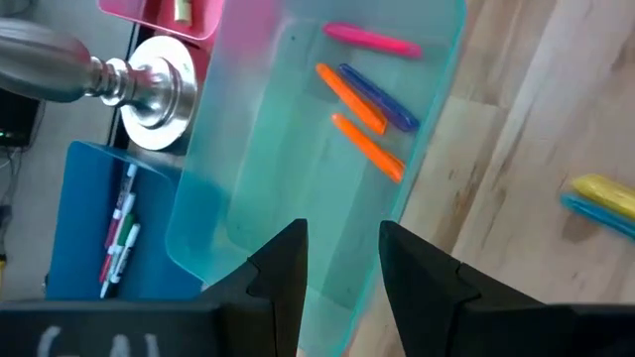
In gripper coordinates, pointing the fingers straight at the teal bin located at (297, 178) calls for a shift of 1.3 in to the left and 1.8 in down.
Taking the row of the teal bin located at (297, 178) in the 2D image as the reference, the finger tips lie below it.
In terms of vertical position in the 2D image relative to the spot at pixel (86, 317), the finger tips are further up.
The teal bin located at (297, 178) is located 7.8 in from the end effector's fingertips.
